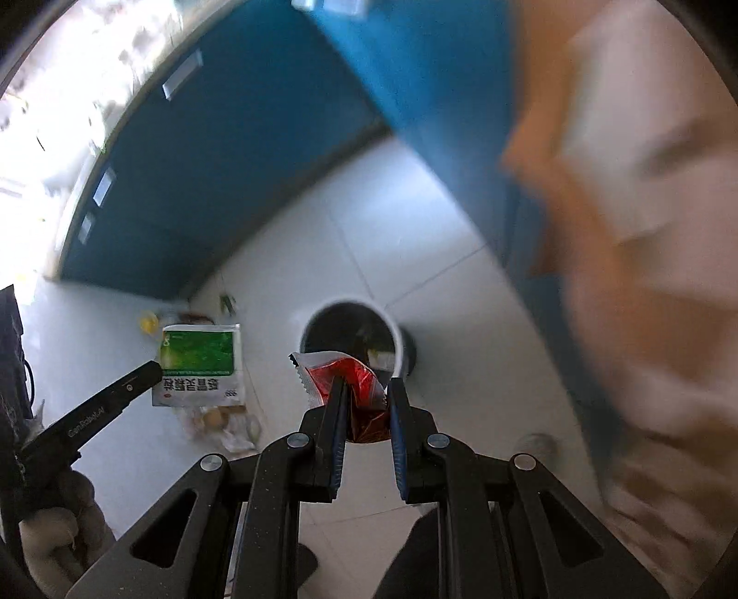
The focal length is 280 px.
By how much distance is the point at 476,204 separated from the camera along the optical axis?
20.61 inches

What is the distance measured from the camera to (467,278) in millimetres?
715

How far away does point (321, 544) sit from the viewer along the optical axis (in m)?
0.775

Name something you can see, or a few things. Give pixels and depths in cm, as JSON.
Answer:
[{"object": "crumpled red wrapper", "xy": [357, 382], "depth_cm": 11.5}, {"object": "sachet", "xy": [199, 363], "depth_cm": 21.1}, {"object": "bin", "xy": [398, 346], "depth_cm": 50.8}]

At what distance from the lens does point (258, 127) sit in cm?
66.2

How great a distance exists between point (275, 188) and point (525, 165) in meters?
0.938

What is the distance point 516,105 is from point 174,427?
49.27 inches

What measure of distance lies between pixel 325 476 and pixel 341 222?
90.8cm

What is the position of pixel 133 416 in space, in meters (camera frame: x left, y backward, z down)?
(0.827, -0.705, 0.387)

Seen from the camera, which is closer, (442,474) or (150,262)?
(442,474)

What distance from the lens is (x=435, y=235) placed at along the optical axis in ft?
2.511

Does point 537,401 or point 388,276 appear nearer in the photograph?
point 537,401

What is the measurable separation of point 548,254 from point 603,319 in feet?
0.279

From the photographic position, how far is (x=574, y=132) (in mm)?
98

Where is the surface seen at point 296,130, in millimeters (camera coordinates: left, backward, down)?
(212, -735, -550)

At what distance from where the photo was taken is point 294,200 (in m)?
1.016

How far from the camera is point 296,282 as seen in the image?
3.131 ft

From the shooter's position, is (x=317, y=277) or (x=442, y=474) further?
(x=317, y=277)
